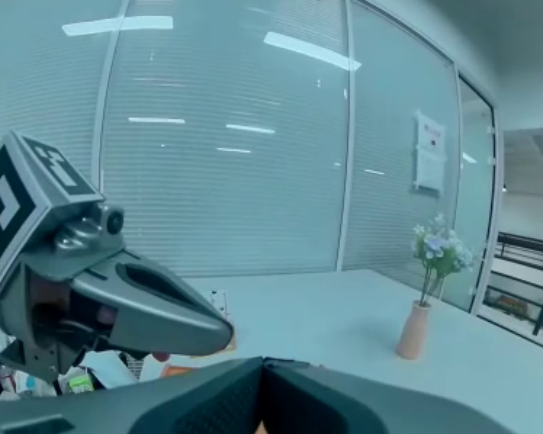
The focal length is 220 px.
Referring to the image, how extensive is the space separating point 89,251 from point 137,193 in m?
0.802

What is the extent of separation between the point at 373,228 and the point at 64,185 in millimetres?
1272

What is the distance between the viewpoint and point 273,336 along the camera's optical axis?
495mm

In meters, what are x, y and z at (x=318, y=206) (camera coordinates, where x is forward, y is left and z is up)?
(1.036, -0.224, 0.050)

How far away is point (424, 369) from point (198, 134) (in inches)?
41.09

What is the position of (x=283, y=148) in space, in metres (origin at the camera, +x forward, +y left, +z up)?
(0.963, -0.055, 0.303)

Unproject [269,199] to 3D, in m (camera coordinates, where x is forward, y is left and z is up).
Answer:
(0.960, 0.009, 0.077)

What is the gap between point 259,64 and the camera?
89.9 centimetres

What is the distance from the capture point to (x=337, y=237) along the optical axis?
1084mm

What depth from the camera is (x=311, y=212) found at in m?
1.027

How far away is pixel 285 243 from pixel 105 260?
2.928 ft

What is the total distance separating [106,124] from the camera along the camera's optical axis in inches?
28.83

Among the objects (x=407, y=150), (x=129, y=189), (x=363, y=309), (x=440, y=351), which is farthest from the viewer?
(x=407, y=150)

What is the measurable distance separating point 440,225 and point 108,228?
0.602 meters

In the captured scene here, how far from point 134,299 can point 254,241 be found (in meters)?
0.850

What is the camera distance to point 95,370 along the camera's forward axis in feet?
1.604

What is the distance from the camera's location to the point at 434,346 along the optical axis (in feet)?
1.442

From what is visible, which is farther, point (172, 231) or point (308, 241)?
point (308, 241)

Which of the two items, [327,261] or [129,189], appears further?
[327,261]

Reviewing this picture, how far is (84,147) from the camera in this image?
71.8 cm

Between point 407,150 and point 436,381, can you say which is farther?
point 407,150

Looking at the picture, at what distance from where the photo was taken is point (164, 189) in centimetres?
82.5

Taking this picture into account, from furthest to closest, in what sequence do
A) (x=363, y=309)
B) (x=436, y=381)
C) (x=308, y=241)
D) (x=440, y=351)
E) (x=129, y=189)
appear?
(x=308, y=241) → (x=129, y=189) → (x=363, y=309) → (x=440, y=351) → (x=436, y=381)
